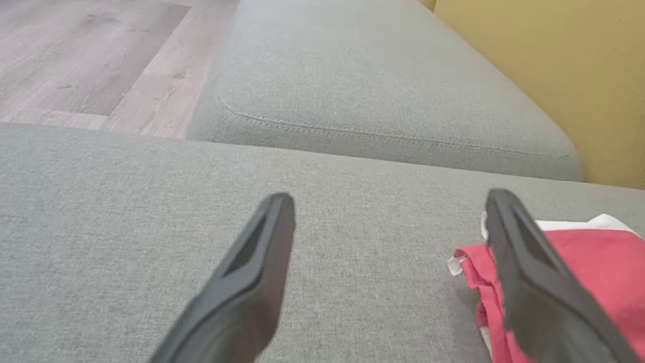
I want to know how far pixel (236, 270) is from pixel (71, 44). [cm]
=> 178.7 cm
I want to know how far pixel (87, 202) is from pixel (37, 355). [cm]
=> 12.6 cm
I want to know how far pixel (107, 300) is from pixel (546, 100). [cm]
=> 81.4 cm
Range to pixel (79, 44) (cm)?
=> 164.6 cm
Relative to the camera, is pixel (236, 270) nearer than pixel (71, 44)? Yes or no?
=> Yes
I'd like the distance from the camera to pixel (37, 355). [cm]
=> 23.9 cm
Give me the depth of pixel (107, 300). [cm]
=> 27.1 cm
